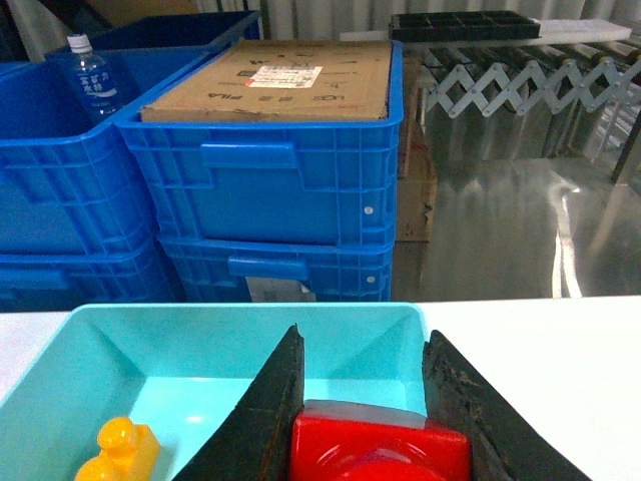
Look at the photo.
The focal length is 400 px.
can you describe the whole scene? a gripper with dark fingers is holding something shiny and red over a teal bin on a white surface, and the bin has a yellow-orange object in it. behind it are stacked blue plastic crates, a cardboard box and a clear plastic bottle. a shiny grey floor and a metal scissor-style conveyor frame are in the background on the right.
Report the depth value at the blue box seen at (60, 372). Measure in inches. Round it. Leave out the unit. 14
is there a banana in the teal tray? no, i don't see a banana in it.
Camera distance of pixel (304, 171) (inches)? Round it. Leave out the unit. 18
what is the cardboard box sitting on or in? a blue plastic crate
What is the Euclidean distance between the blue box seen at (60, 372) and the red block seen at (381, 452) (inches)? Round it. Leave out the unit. 15
